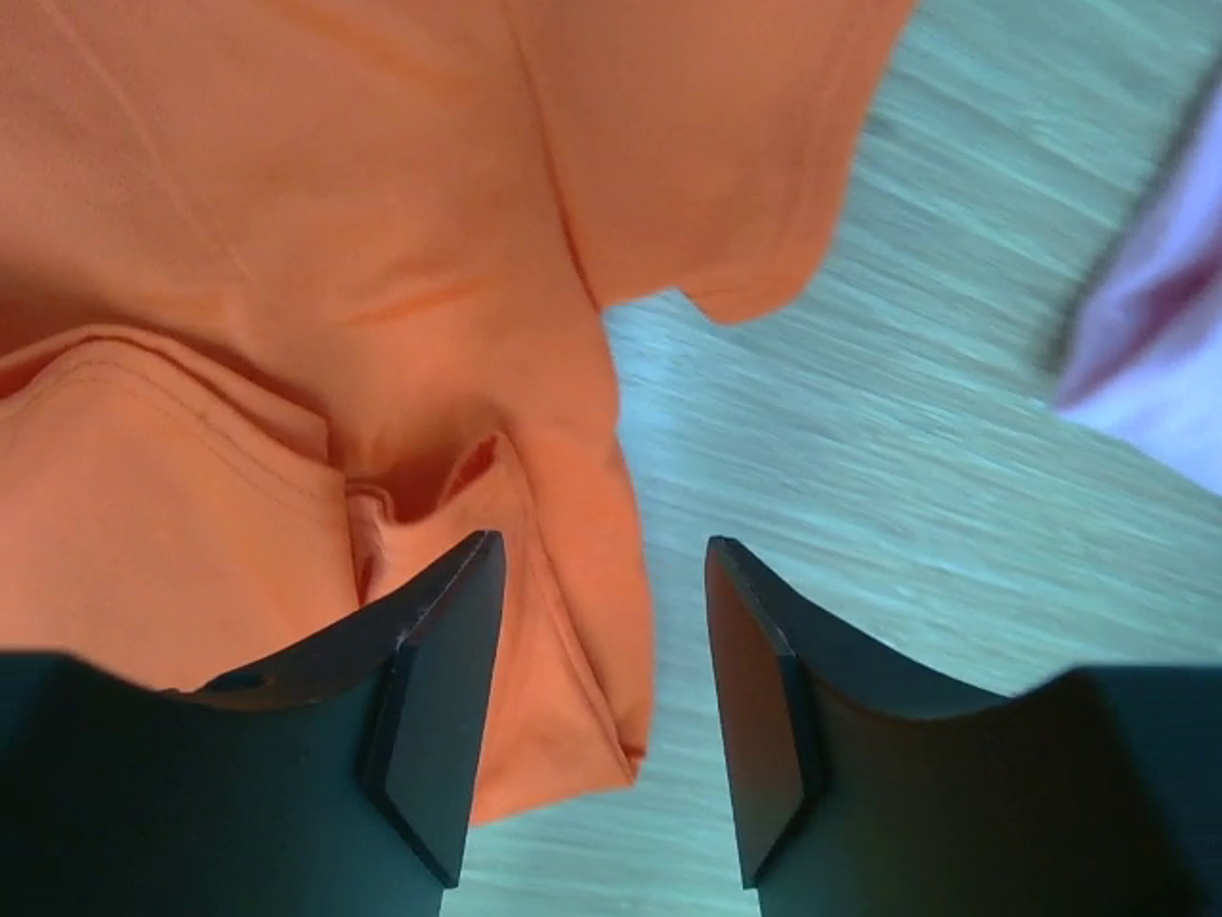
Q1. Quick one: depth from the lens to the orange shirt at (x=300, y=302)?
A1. 205 mm.

